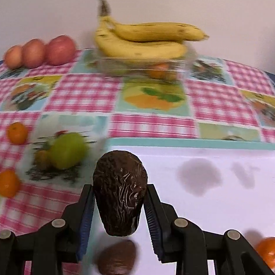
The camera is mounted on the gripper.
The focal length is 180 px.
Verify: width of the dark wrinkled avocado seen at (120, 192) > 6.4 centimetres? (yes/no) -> No
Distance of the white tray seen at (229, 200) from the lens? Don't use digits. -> Seventeen centimetres
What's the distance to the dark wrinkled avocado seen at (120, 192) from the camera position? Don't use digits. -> Ten centimetres
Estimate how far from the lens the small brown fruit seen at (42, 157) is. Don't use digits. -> Twenty-one centimetres
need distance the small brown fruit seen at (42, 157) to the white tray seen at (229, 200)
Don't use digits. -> Twenty-three centimetres
